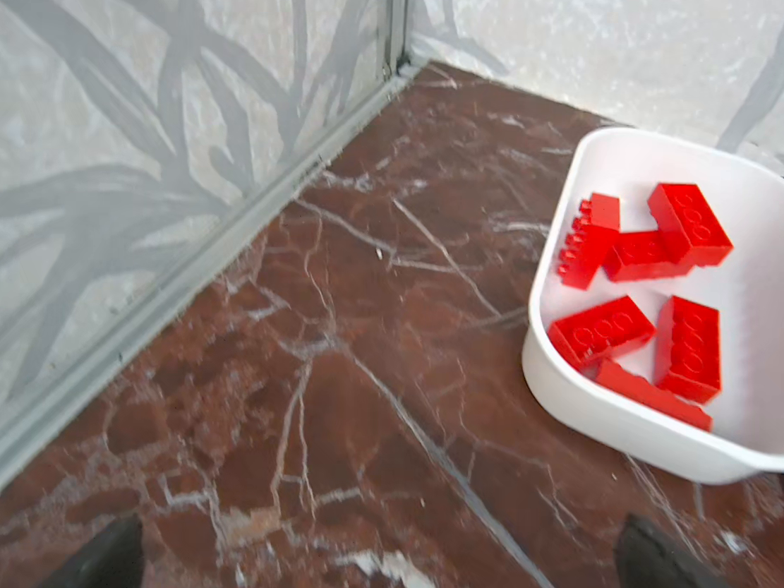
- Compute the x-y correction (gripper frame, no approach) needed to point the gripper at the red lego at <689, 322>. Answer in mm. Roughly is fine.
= 217 to the right / 86 down
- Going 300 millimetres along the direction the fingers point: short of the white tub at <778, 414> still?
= no
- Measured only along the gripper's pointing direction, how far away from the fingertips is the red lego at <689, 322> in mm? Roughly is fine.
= 215
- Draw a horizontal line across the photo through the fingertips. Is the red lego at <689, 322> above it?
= yes
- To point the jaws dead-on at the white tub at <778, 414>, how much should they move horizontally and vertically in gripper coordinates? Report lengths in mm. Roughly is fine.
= 240 to the right / 107 down
